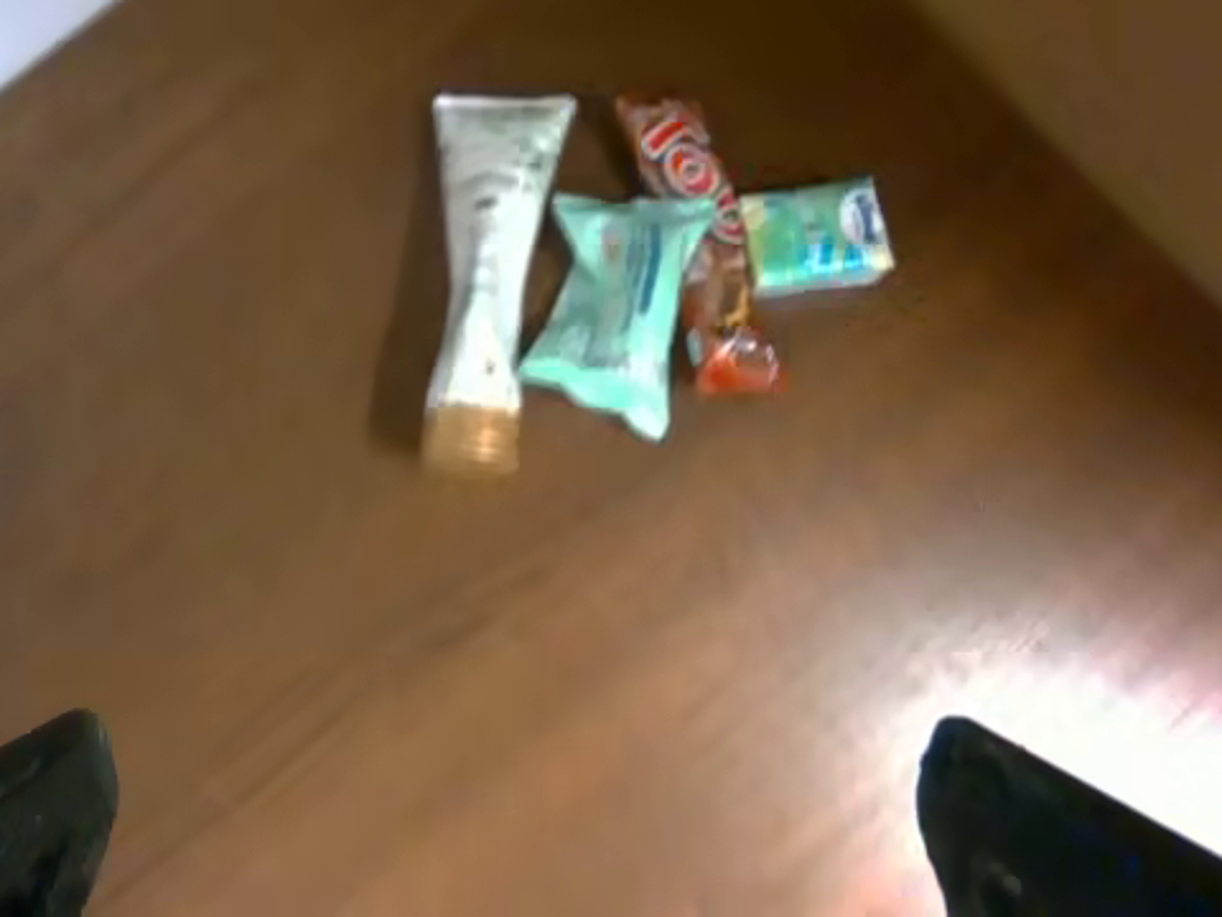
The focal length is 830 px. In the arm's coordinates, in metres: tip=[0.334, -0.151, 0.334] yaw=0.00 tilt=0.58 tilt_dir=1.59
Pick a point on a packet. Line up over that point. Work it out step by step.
Packet: pixel (731, 355)
Where the gripper would land: (526, 624)
Error right in the picture: about 0.107 m
Error up in the picture: about 0.139 m
Picture right, in the arm's axes = (cos(yaw), sin(yaw)) = (cos(0.00), sin(0.00)) = (1.000, 0.000)
Picture up, in the arm's axes = (-sin(yaw), cos(yaw)) = (0.000, 1.000)
Move = error right * picture right + error up * picture up = 0.107 * (1.000, 0.000) + 0.139 * (0.000, 1.000) = (0.107, 0.139) m
New position = tip + move = (0.334, -0.151) + (0.107, 0.139) = (0.441, -0.012) m
Length of the move = sqrt(0.107^2 + 0.139^2) = 0.175 m
Lined up before moving (within 0.02 m)? 0.175 >= 0.02, so no
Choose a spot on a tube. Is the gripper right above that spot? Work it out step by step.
Tube: pixel (500, 136)
Where the gripper would land: (526, 624)
Error right in the picture: about -0.015 m
Error up in the picture: about 0.259 m
Picture right, in the arm's axes = (cos(yaw), sin(yaw)) = (cos(0.00), sin(0.00)) = (1.000, 0.000)
Picture up, in the arm's axes = (-sin(yaw), cos(yaw)) = (0.000, 1.000)
Move = error right * picture right + error up * picture up = -0.015 * (1.000, 0.000) + 0.259 * (0.000, 1.000) = (-0.015, 0.259) m
New position = tip + move = (0.334, -0.151) + (-0.015, 0.259) = (0.319, 0.108) m
Length of the move = sqrt((-0.015)^2 + 0.259^2) = 0.259 m
Lined up (within 0.02 m)? 0.259 >= 0.02, so no
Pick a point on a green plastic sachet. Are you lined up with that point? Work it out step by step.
Green plastic sachet: pixel (602, 352)
Where the gripper would land: (526, 624)
Error right in the picture: about 0.038 m
Error up in the picture: about 0.136 m
Picture right, in the arm's axes = (cos(yaw), sin(yaw)) = (cos(0.00), sin(0.00)) = (1.000, 0.000)
Picture up, in the arm's axes = (-sin(yaw), cos(yaw)) = (0.000, 1.000)
Move = error right * picture right + error up * picture up = 0.038 * (1.000, 0.000) + 0.136 * (0.000, 1.000) = (0.038, 0.136) m
New position = tip + move = (0.334, -0.151) + (0.038, 0.136) = (0.372, -0.015) m
Length of the move = sqrt(0.038^2 + 0.136^2) = 0.141 m
Lined up (within 0.02 m)? 0.141 >= 0.02, so no
